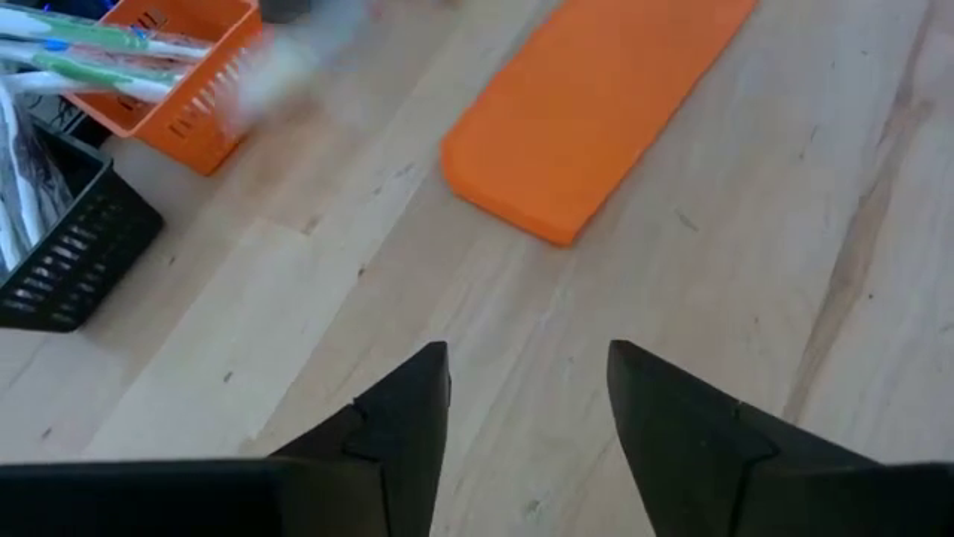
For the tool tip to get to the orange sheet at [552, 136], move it 2.5 cm to the right, 3.7 cm up and 15.2 cm forward.
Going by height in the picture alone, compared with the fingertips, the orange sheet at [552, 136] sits higher.
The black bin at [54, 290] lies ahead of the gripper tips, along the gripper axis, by 14.9 cm.
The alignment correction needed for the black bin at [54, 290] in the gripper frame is 24.8 cm to the left and 4.4 cm down.
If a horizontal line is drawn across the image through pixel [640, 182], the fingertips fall below it.
